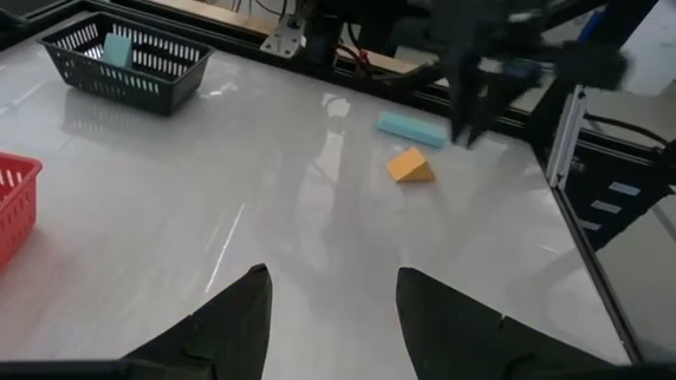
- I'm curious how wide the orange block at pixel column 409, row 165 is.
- 4.5 cm
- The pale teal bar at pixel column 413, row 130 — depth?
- 50.8 cm
